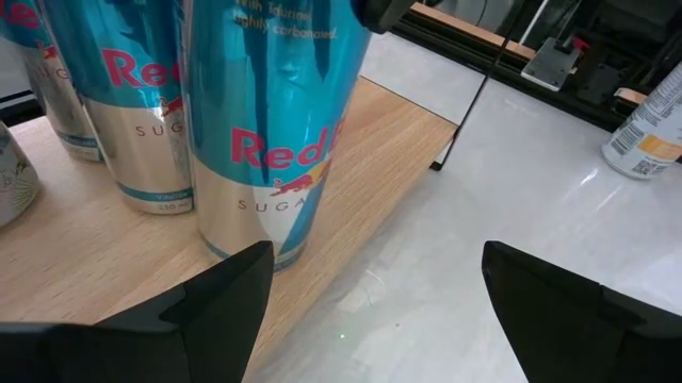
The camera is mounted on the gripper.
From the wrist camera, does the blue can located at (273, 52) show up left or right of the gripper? The blue can located at (273, 52) lies to the gripper's left.
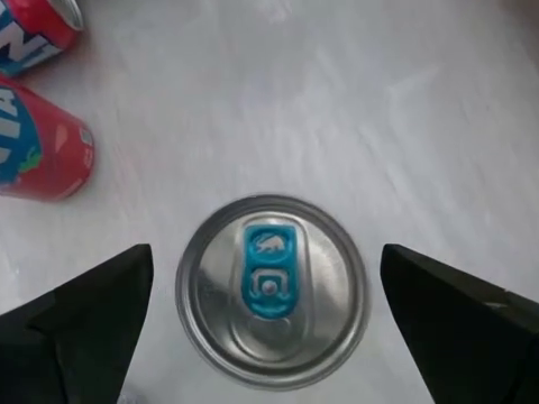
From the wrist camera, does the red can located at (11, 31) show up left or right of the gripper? The red can located at (11, 31) lies to the gripper's left.
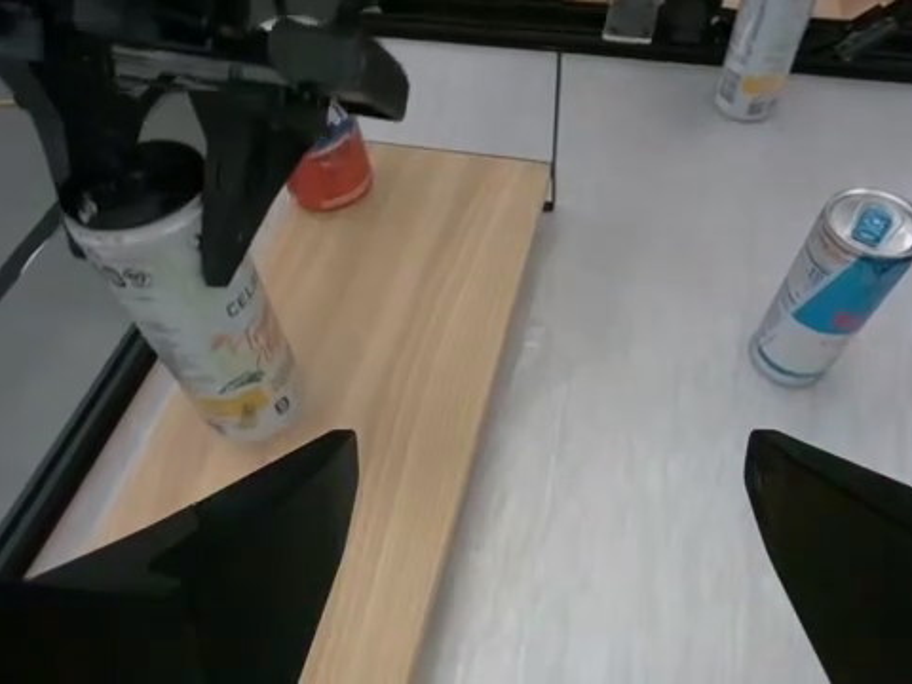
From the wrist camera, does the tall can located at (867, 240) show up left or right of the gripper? The tall can located at (867, 240) lies to the gripper's right.
